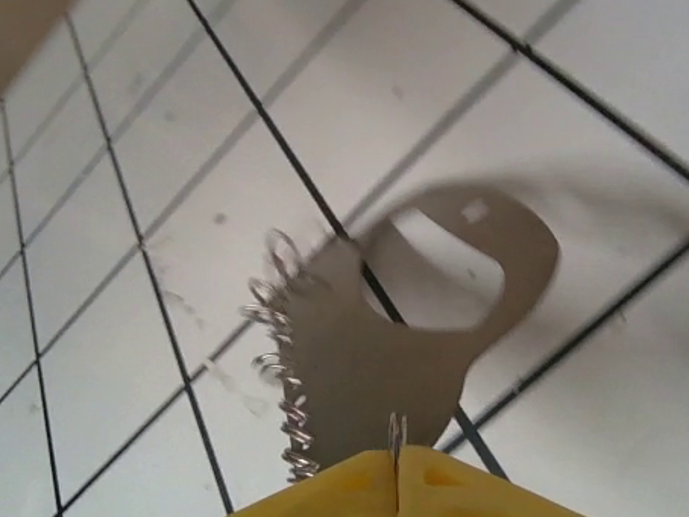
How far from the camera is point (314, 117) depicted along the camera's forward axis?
282 mm

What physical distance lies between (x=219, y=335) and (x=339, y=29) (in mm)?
157

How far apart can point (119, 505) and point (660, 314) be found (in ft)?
0.792

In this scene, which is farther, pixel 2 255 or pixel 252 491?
pixel 2 255

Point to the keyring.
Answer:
(384, 332)

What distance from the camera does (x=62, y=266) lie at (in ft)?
1.255

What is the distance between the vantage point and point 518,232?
7.78 inches

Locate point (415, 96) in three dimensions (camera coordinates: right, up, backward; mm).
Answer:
(29, 67, -247)

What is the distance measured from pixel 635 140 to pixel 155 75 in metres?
0.308

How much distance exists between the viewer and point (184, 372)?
0.278 metres

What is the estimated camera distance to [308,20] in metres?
0.310

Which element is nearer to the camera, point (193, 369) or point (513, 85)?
point (513, 85)

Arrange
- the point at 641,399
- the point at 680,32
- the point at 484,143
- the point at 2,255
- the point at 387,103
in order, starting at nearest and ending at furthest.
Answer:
the point at 641,399
the point at 680,32
the point at 484,143
the point at 387,103
the point at 2,255

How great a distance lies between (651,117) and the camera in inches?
7.17

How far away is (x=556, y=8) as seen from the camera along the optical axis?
0.218 metres

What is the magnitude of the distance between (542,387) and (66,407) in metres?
0.260

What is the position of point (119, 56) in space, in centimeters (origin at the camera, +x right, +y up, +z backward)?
(-15.9, 14.3, -43.5)

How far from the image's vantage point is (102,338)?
32.8cm
